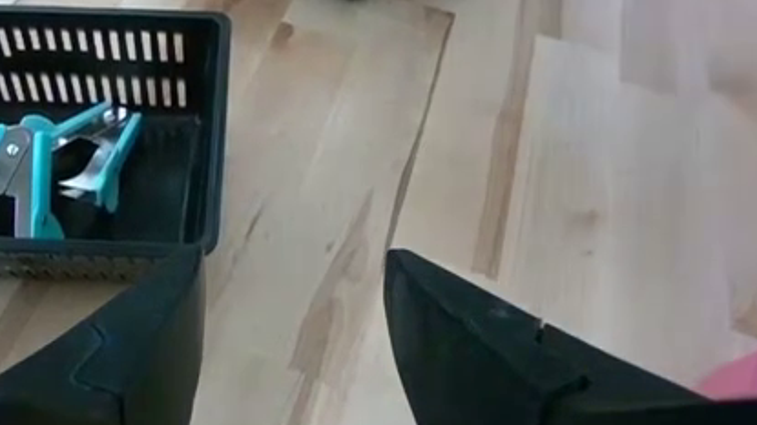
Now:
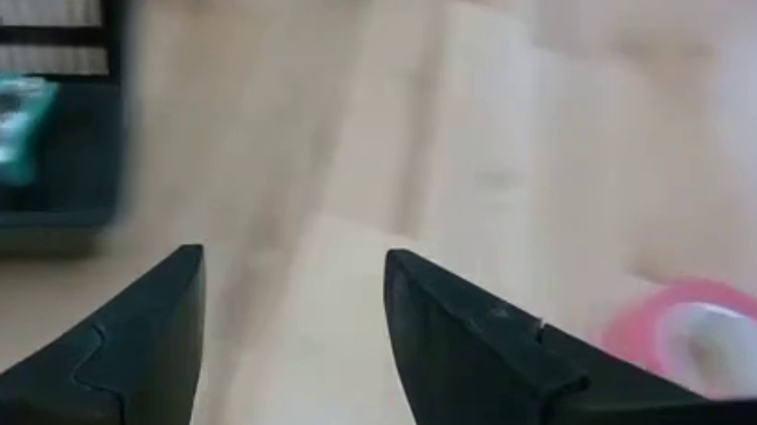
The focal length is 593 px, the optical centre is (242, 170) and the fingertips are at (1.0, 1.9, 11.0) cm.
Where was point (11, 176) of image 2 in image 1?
[101, 202]
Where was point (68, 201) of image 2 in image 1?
[153, 228]
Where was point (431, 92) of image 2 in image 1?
[515, 128]
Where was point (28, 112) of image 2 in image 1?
[115, 141]
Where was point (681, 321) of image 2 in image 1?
out of view
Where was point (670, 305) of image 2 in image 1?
out of view
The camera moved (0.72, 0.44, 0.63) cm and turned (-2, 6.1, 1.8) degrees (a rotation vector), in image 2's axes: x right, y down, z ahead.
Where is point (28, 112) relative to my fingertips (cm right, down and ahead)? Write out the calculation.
In image 1: (115, 141)
Lens distortion: small, but the parallax is too slight for a reliable depth
Estimated depth ≈ 24.1 cm
Right of the camera = (x - centre x) × depth / focal length = (28 - 242) × 24.1 / 593 = -8.7 cm
Down from the camera = (y - centre y) × depth / focal length = (112 - 170) × 24.1 / 593 = -2.4 cm
From the fingertips = (right, down, depth) - fingertips = (-8.7, -2.4, 24.1) - (1.0, 1.9, 11.0) = (-9.7, -4.3, 13.1) cm
Between the fingers? no
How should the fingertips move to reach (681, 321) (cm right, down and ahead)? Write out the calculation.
In image 1: out of view, so can't triangulate
Estimated depth ≈ 21.3 cm
Right of the camera ≈ 16.0 cm
Down from the camera ≈ 5.5 cm
From the fingertips = (right, down, depth) - fingertips = (16.0, 5.5, 21.3) - (1.0, 1.9, 11.0) = (15.0, 3.6, 10.3) cm
Between the fingers? no
